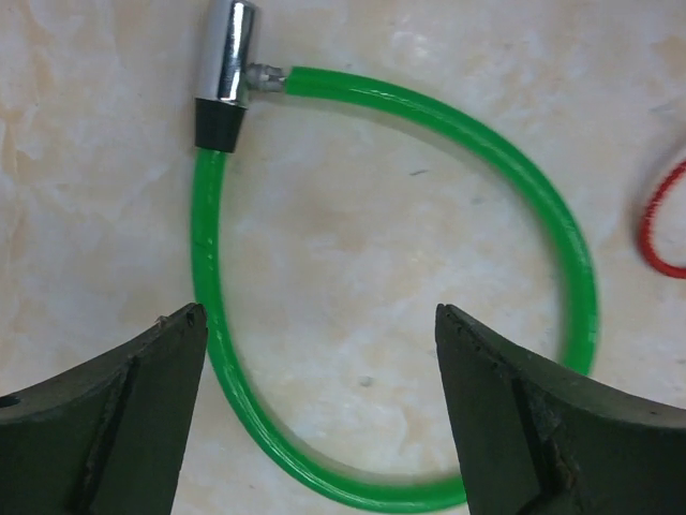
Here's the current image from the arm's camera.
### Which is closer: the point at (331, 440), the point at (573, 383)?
point at (573, 383)

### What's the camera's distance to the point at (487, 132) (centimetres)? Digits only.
20.3

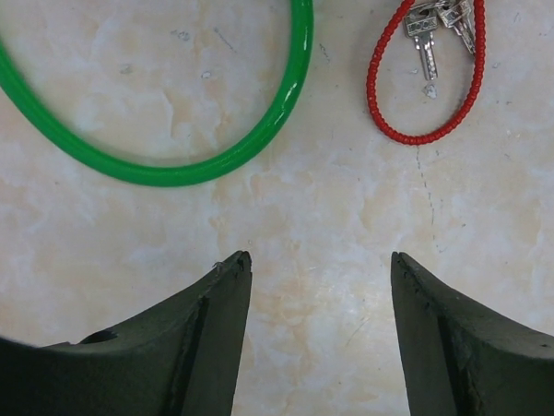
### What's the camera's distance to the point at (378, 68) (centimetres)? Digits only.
21.4

